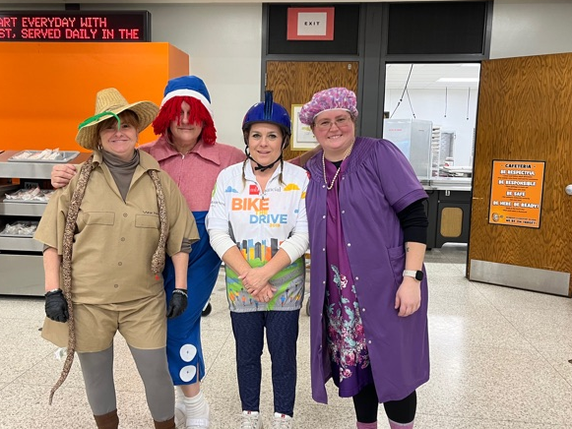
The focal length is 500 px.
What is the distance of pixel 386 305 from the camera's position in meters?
1.73

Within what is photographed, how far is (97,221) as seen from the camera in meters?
1.69

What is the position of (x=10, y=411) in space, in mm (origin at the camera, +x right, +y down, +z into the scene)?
(-1299, 930, 2278)

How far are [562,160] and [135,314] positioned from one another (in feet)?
13.6

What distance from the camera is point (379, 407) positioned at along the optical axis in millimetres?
2479

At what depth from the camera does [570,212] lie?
450cm

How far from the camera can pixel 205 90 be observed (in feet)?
6.63

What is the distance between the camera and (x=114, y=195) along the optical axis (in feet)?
5.65

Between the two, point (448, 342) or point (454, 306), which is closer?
point (448, 342)

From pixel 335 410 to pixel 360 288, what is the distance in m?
0.97

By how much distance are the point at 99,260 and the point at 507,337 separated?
287cm

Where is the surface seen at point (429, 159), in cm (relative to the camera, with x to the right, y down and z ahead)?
(203, -77, 712)

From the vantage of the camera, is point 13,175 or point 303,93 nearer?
point 13,175

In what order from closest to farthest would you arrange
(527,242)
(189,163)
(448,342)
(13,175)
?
(189,163)
(448,342)
(13,175)
(527,242)

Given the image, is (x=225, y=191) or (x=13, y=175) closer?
(x=225, y=191)

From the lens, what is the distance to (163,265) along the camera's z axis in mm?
1783

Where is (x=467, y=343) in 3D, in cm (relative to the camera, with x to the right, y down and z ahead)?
(119, 85, 333)

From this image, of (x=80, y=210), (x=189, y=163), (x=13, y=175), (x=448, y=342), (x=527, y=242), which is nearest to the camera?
(x=80, y=210)

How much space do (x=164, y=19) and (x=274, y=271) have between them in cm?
445

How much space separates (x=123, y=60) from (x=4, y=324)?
2572 mm

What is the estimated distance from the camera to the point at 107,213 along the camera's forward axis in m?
1.70

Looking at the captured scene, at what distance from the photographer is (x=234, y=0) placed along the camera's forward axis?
5.19 m

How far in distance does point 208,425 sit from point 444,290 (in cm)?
313
